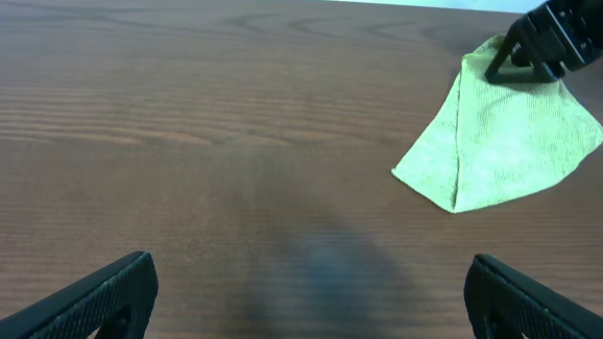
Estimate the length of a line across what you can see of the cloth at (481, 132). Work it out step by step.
True size: about 13.5 cm
Endpoints: (444, 103), (551, 185)
Size in pixels = sqrt((551 - 444)^2 + (185 - 103)^2) = 135 px
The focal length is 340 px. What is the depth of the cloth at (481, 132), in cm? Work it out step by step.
Distance from the camera = focal length * true size / size in pixels = 340 * 13.5 / 135 = 34.0 cm
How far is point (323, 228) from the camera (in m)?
0.263
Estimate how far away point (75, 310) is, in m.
0.065
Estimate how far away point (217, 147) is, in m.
0.313
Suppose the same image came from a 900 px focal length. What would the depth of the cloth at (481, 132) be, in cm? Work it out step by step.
Distance from the camera = focal length * true size / size in pixels = 900 * 13.5 / 135 = 90.0 cm
